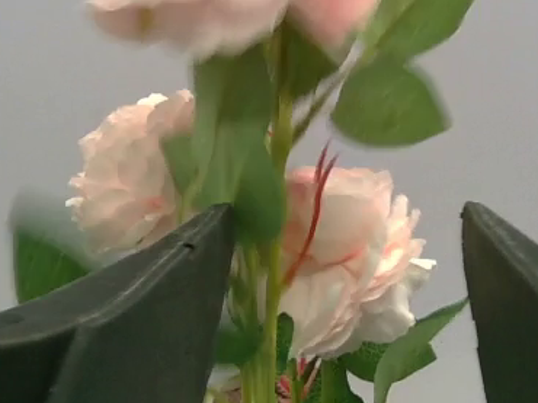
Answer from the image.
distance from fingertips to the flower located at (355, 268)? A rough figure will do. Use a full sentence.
The gap from the gripper tips to the flower located at (355, 268) is around 4 centimeters.
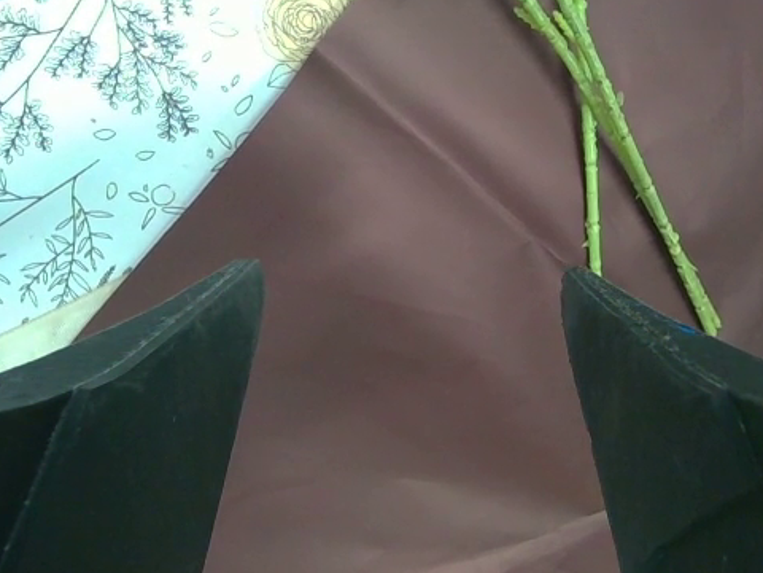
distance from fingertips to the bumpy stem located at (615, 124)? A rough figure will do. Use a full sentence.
The gap from the gripper tips to the bumpy stem located at (615, 124) is around 14 centimeters.
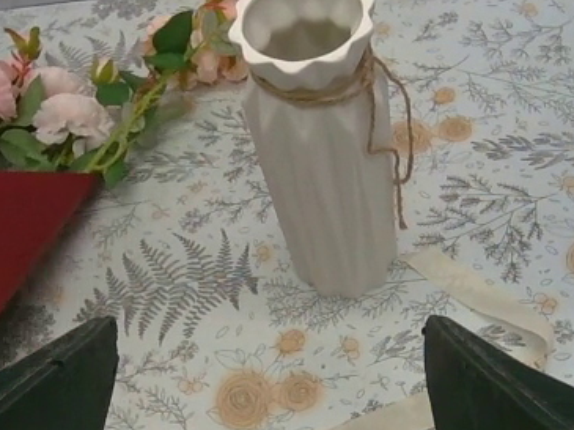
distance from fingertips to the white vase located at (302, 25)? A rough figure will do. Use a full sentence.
The gap from the gripper tips to the white vase located at (302, 25) is around 22 centimeters.
